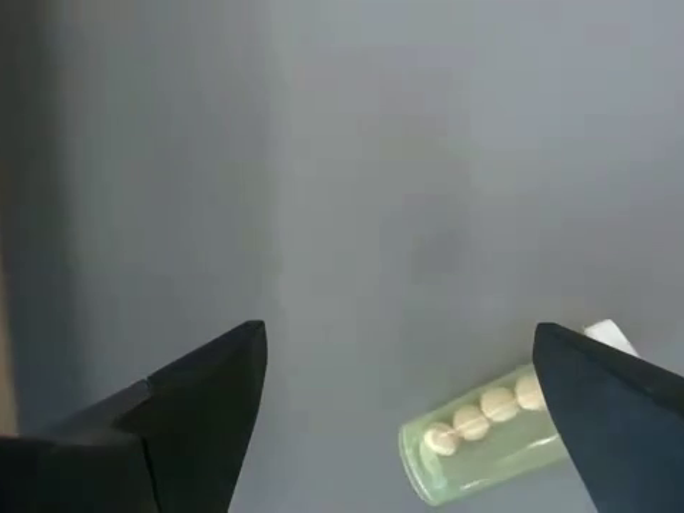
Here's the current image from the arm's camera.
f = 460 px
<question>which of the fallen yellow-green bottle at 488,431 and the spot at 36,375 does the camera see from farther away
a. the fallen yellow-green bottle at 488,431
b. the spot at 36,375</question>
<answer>b</answer>
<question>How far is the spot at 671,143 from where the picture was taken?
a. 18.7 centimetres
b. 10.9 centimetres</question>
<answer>b</answer>
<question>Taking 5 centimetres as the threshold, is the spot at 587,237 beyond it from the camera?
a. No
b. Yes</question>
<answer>b</answer>
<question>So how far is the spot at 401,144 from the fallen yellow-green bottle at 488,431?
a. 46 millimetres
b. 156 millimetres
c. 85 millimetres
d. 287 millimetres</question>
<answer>c</answer>
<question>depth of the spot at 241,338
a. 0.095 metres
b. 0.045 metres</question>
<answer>a</answer>
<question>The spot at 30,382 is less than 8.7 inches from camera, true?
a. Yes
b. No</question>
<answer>a</answer>
